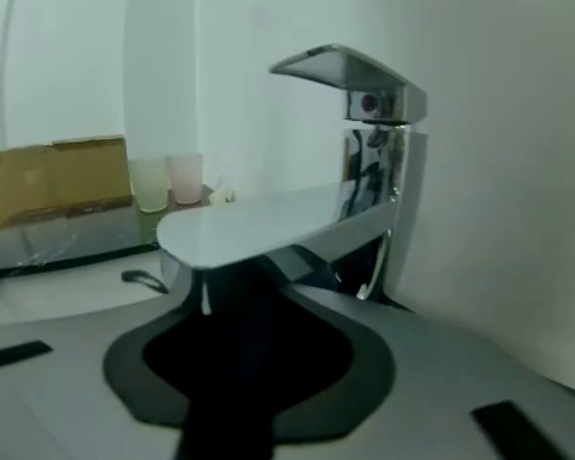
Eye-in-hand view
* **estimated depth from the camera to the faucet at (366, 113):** 10 centimeters
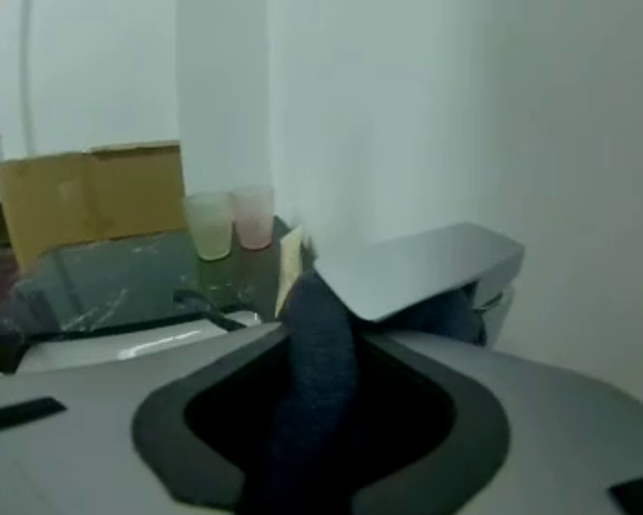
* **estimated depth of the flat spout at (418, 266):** 12 centimeters
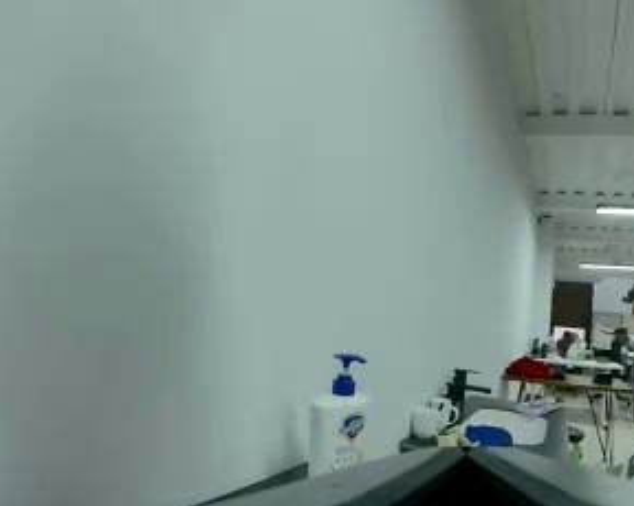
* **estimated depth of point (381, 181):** 77 centimeters
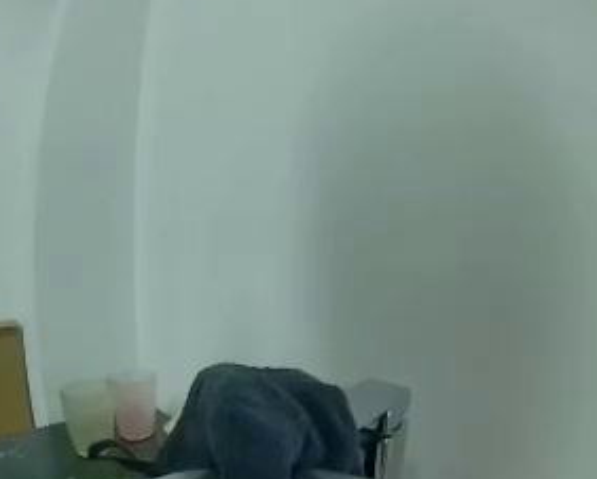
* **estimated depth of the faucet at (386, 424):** 19 centimeters
